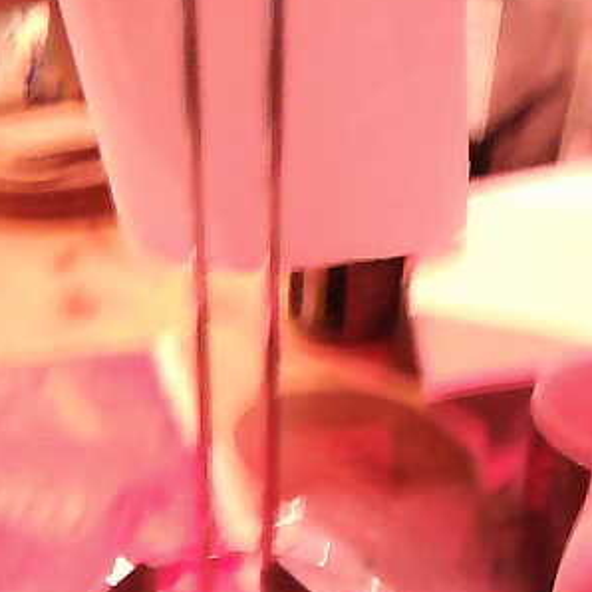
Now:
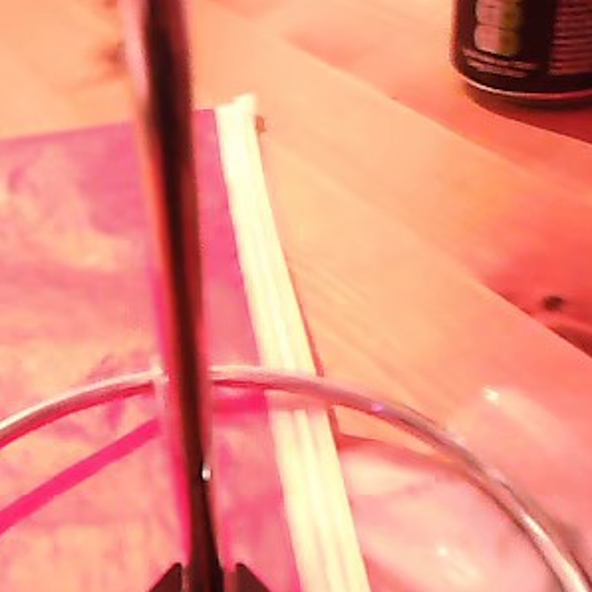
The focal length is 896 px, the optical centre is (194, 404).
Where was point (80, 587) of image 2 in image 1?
out of view
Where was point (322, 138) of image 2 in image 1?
[219, 366]
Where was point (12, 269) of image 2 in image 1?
[53, 442]
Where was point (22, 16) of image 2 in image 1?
out of view
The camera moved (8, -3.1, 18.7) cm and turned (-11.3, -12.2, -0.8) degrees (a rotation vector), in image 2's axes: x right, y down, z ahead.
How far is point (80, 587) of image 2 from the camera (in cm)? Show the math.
Same point in image 1: out of view, so can't triangulate
Estimated depth ≈ 17.7 cm
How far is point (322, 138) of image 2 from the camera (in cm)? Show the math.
Same point in image 1: (219, 366)
Lens distortion: small
Corrected for the turn = (219, 366) rotated by (11.3, 12.2, 0.8) degrees = (420, 182)
Disparity in x = 420 - 322 = 98 px
Pixels from centre = 420 - 194 = 226 px
Depth = (focal length · move right - pixels from centre · move ahead) / disparity = (896 · 8 - 226 · 18.7) / 98 = (7168 - 4226.2) / 98 = 2941.8 / 98 = 30.0 cm
